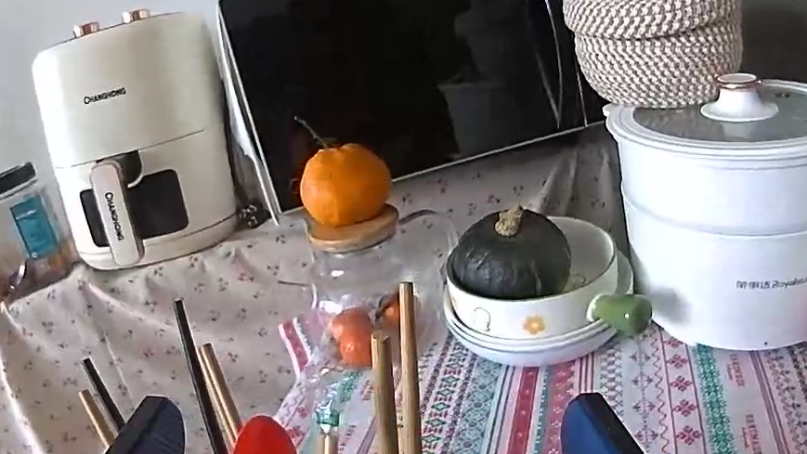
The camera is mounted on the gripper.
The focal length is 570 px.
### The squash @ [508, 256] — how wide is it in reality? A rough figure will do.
100 mm

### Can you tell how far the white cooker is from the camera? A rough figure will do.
333 mm

